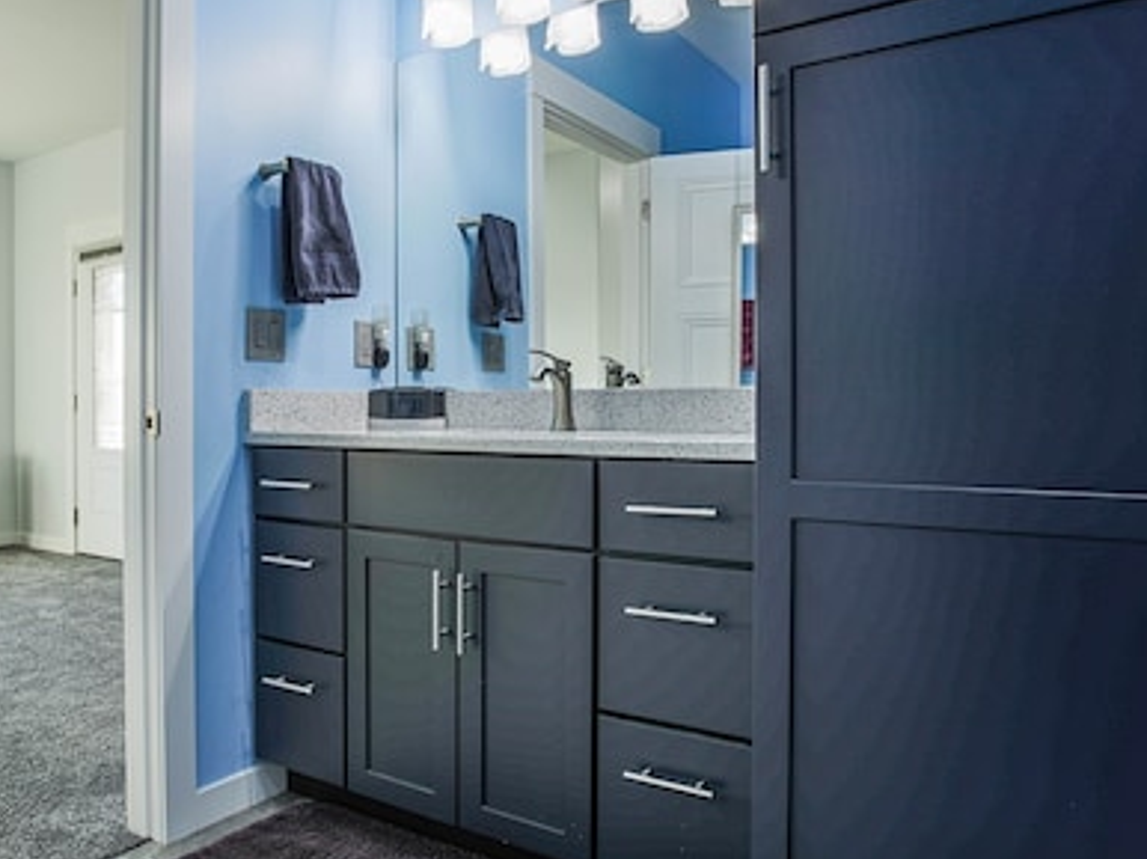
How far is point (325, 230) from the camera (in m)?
2.244
